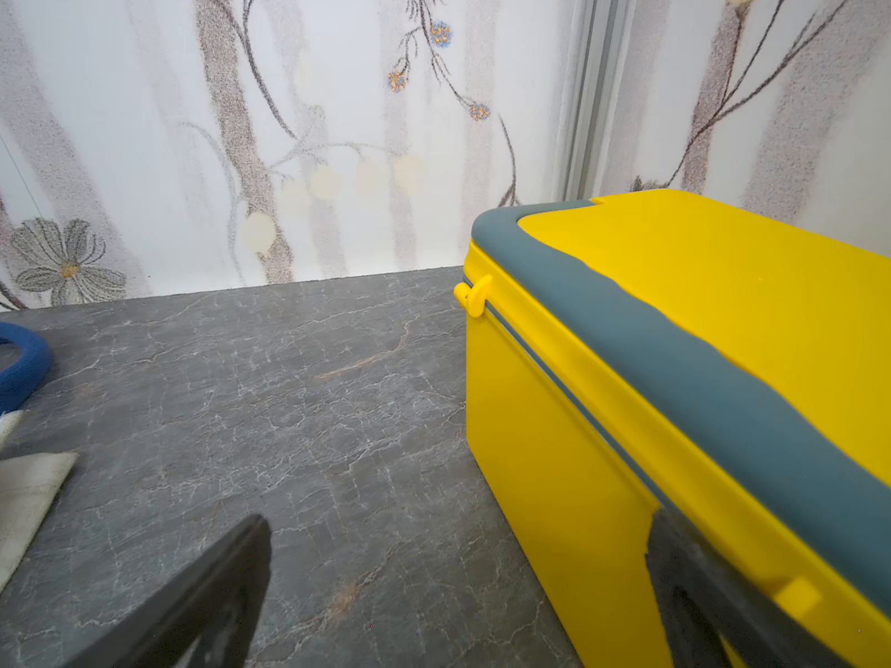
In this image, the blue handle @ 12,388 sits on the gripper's left.
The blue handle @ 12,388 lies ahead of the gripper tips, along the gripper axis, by 18 centimetres.
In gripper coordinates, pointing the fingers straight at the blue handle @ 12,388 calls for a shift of 35 centimetres to the left and 8 centimetres down.
